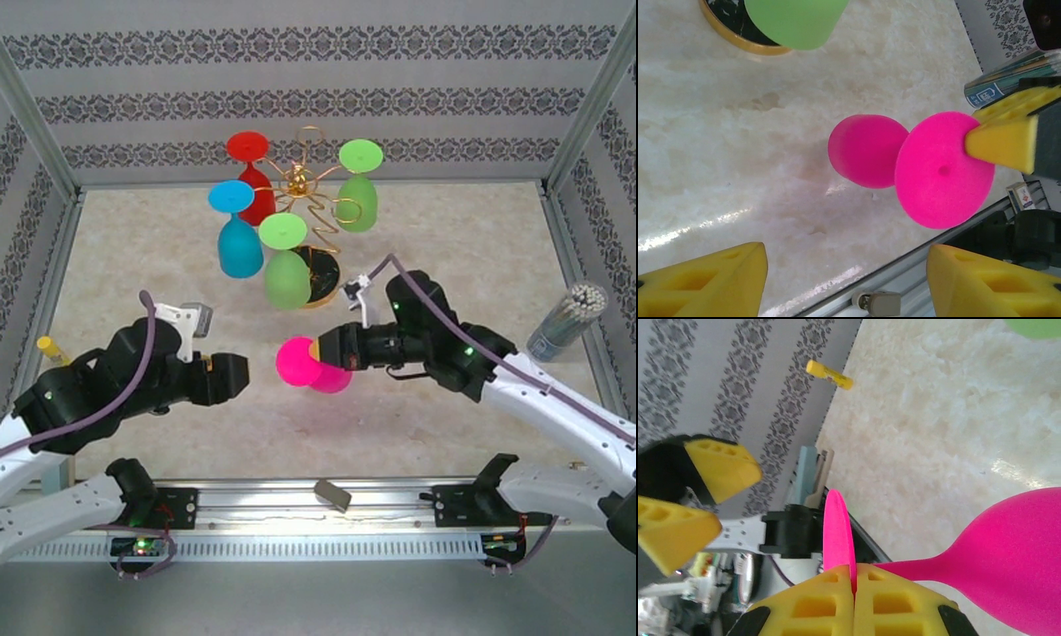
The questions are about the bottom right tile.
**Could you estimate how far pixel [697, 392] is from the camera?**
around 567 millimeters

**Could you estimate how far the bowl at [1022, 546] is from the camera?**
around 110 millimeters

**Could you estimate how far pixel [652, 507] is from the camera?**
around 145 millimeters

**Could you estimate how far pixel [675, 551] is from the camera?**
around 142 millimeters

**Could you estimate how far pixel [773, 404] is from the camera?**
around 653 millimeters

